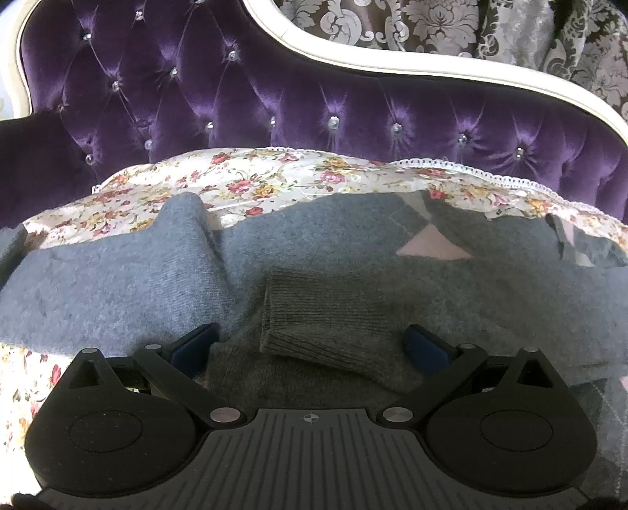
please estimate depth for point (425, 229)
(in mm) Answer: 217
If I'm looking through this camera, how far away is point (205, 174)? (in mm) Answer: 310
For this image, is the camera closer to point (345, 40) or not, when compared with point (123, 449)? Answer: No.
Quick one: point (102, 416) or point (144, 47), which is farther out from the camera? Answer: point (144, 47)
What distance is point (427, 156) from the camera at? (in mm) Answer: 370
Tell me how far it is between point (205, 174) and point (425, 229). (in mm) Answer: 242
